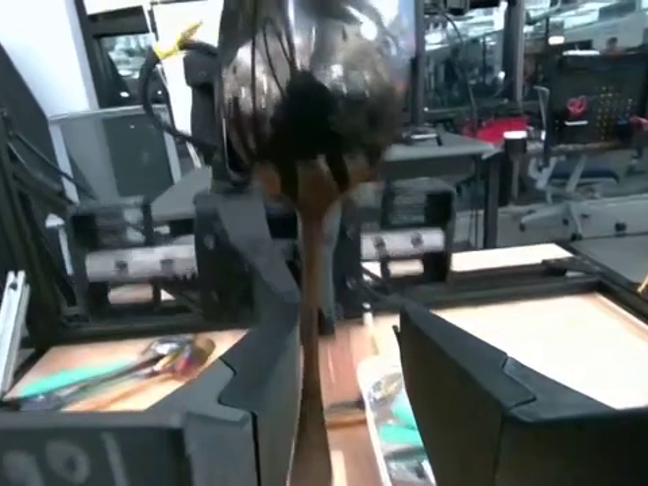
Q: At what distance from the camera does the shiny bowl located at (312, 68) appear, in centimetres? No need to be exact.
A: 9 cm
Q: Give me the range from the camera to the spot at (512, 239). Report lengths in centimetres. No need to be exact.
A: 316 cm
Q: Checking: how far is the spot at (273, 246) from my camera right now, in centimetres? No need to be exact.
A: 17 cm
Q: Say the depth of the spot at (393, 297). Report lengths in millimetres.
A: 577 mm
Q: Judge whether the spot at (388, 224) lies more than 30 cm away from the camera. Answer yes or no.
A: no
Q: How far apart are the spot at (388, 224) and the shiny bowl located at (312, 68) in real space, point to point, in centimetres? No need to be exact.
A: 14 cm
